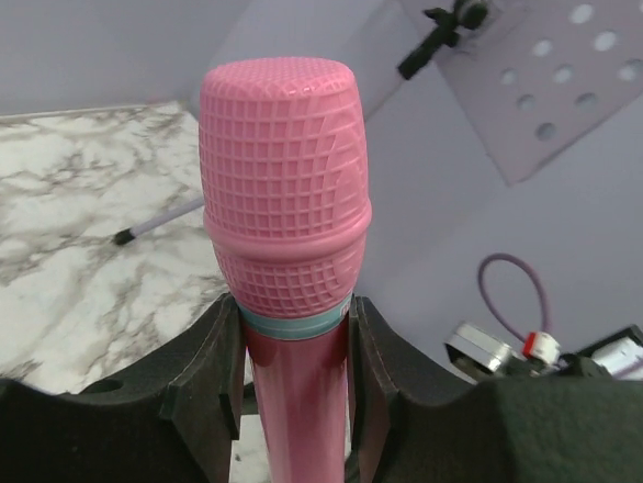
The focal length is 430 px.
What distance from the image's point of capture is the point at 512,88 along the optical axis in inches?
18.96

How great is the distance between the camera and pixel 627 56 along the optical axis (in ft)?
1.346

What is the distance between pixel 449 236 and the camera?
2.725 ft

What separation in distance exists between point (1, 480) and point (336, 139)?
7.8 centimetres

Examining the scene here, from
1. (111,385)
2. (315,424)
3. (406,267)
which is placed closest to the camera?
(111,385)

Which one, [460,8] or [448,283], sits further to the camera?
[448,283]

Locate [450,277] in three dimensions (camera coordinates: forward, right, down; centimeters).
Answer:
(85.7, 25.6, 7.1)

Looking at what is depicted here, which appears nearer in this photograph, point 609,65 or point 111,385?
point 111,385

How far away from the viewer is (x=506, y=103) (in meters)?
0.486

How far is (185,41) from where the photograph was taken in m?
0.788

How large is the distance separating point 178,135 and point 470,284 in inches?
25.58

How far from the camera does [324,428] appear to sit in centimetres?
15.0

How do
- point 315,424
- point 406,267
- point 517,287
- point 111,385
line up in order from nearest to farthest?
point 111,385 → point 315,424 → point 517,287 → point 406,267

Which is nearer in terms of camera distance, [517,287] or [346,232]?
[346,232]

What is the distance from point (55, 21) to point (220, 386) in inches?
25.60

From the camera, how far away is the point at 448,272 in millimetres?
854

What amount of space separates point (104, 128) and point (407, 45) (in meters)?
0.540

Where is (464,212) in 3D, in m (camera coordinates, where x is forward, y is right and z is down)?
(0.803, 0.266, -0.054)

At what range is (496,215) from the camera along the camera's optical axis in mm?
782

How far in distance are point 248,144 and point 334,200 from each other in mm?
23

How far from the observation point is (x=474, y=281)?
83.9 centimetres

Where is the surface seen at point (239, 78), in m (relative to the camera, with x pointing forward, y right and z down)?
(0.091, -0.017, -0.034)

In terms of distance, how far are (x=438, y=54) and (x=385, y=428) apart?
0.571 m
